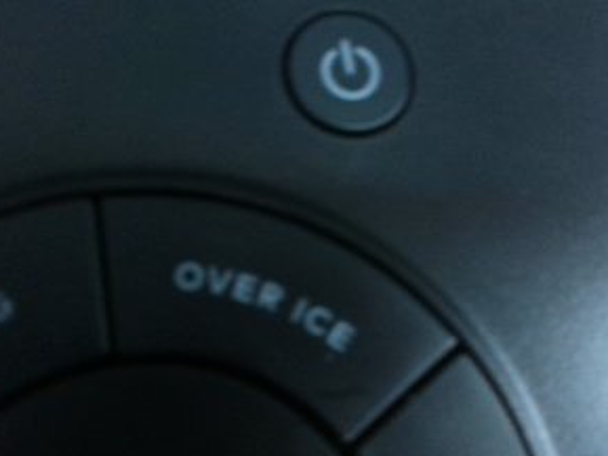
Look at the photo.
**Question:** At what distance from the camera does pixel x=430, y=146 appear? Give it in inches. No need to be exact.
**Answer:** Roughly 2 inches.

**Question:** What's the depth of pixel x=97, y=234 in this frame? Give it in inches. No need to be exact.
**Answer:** Roughly 2 inches.

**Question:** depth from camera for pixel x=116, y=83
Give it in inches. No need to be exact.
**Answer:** Roughly 2 inches.

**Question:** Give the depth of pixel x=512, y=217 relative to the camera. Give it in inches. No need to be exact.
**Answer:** Roughly 2 inches.

